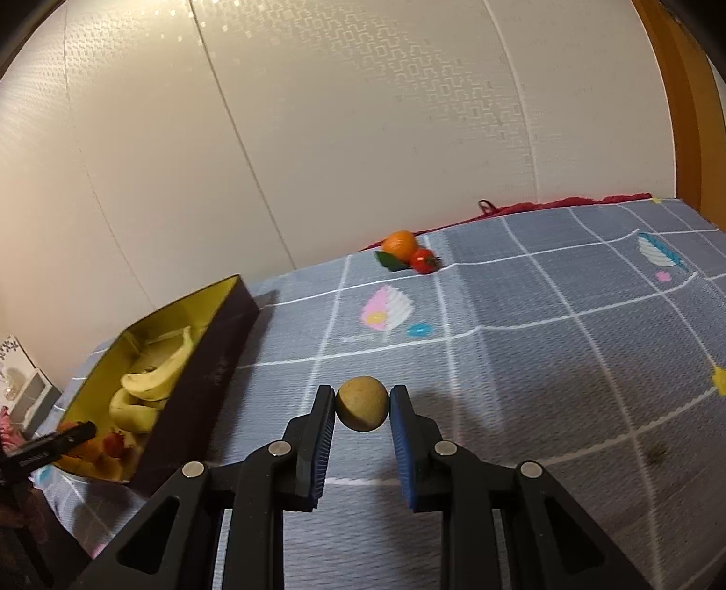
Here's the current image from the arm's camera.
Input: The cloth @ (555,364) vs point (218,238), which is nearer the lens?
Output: The closer one is the cloth @ (555,364).
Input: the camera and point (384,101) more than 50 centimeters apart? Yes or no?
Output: no
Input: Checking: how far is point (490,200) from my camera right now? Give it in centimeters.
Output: Point (490,200) sits about 37 centimeters away.
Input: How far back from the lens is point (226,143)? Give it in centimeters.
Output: About 36 centimeters.
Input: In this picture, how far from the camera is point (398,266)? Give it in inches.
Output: It's 12 inches away.
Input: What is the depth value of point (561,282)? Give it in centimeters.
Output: It's about 21 centimeters away.
